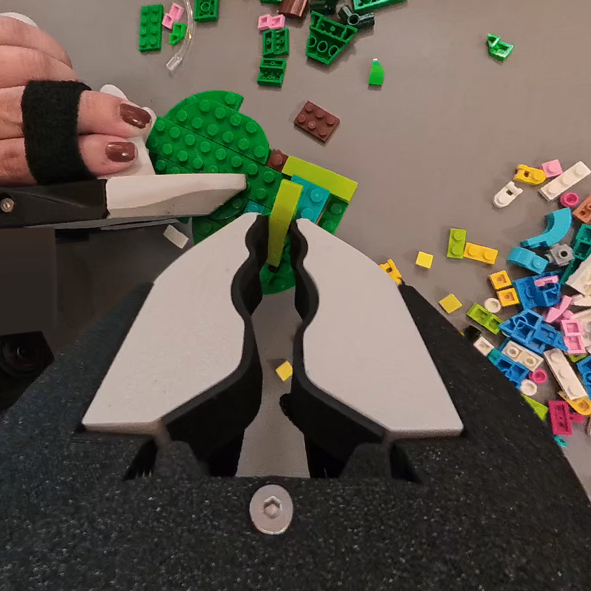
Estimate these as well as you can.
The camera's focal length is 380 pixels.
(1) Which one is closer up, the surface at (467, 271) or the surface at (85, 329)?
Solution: The surface at (467, 271)
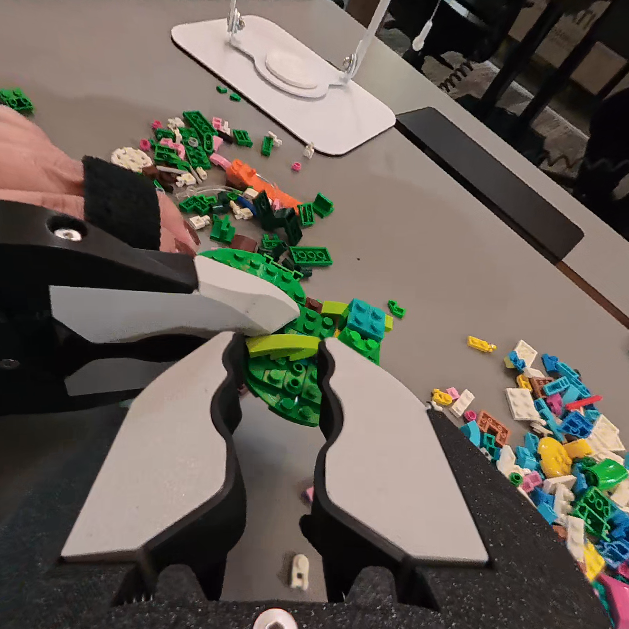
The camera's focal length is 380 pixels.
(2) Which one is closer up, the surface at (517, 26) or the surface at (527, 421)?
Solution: The surface at (527, 421)
